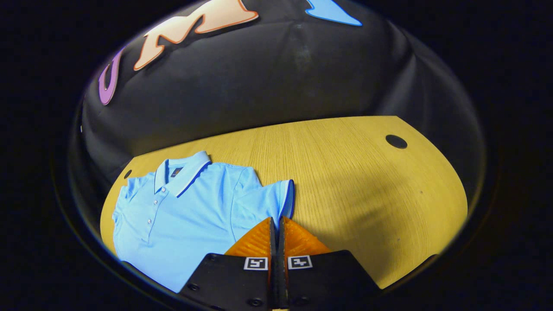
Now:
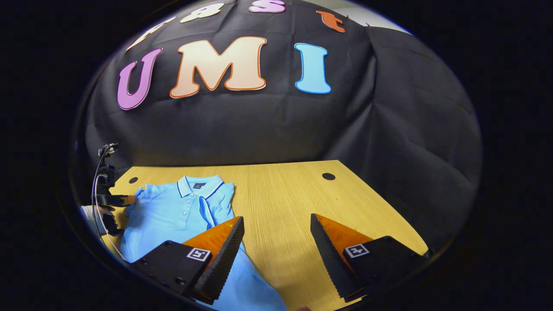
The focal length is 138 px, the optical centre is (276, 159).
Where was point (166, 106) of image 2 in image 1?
[135, 81]
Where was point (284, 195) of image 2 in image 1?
[320, 187]
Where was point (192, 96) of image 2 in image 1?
[157, 59]
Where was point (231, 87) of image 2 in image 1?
[205, 30]
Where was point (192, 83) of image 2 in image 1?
[155, 47]
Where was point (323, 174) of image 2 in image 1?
[387, 137]
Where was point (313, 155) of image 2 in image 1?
[361, 108]
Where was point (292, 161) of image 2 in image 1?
[330, 118]
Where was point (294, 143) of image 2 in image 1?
[330, 86]
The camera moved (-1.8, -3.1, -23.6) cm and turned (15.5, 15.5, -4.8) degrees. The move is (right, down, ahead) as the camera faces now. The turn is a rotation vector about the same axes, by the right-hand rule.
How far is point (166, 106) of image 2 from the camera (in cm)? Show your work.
Same point in image 1: (135, 81)
Lens distortion: too large to triangulate
Depth: about 35.7 cm
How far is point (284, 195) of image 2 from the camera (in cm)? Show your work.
Same point in image 1: (320, 187)
Lens distortion: too large to triangulate
Depth: about 39.9 cm
